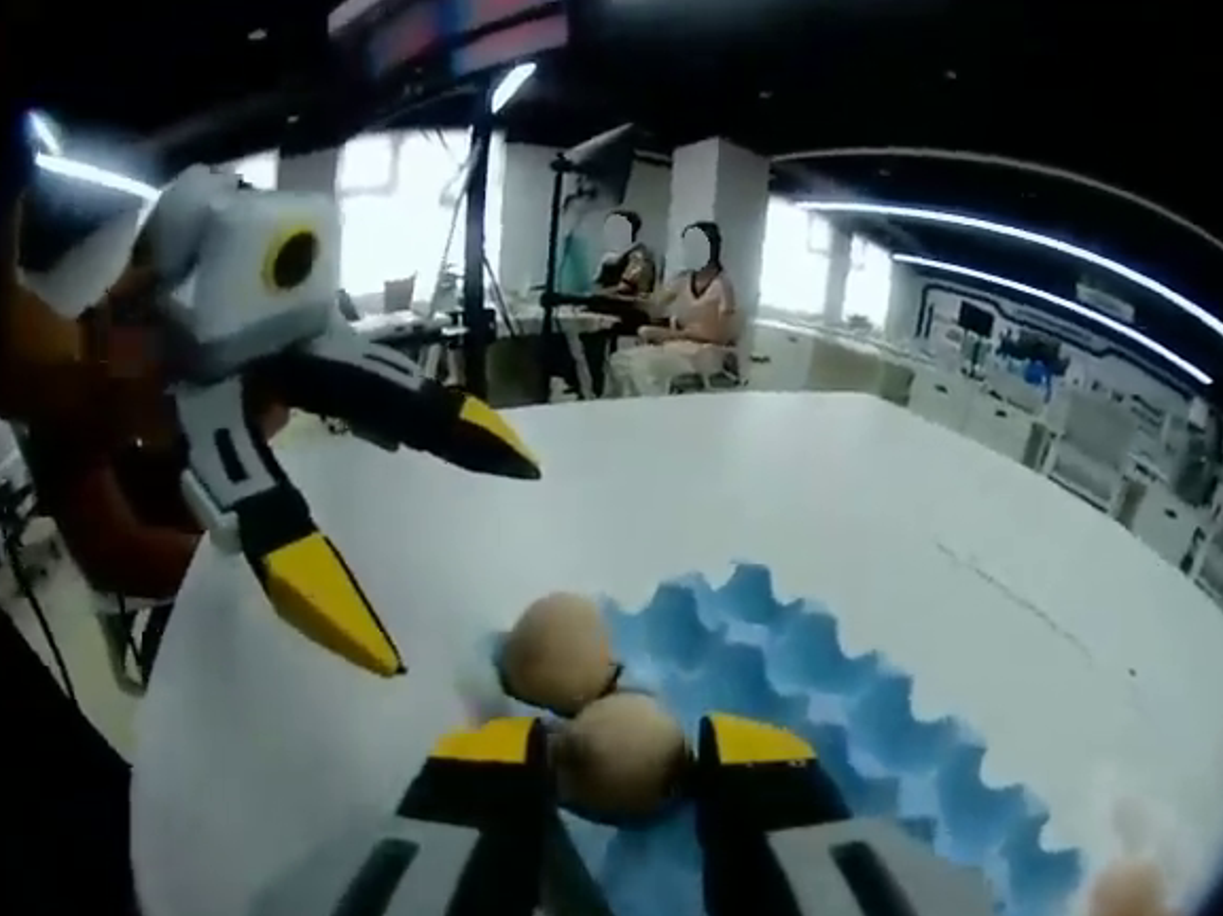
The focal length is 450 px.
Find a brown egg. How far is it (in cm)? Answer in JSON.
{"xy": [558, 654], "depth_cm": 14.6}
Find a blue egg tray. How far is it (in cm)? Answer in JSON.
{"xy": [732, 649], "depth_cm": 16.8}
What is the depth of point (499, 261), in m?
3.685
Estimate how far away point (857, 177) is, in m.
3.226
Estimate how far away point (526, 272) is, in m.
3.835
